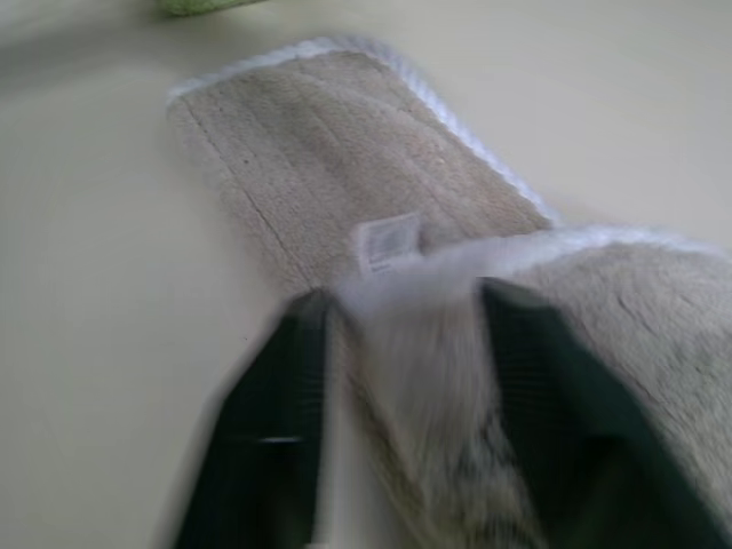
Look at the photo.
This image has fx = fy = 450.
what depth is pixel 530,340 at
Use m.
0.074 m
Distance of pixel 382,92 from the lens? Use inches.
8.1 in
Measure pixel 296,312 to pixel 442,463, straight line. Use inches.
1.6 in
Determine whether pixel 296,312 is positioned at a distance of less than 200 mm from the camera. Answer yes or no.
yes
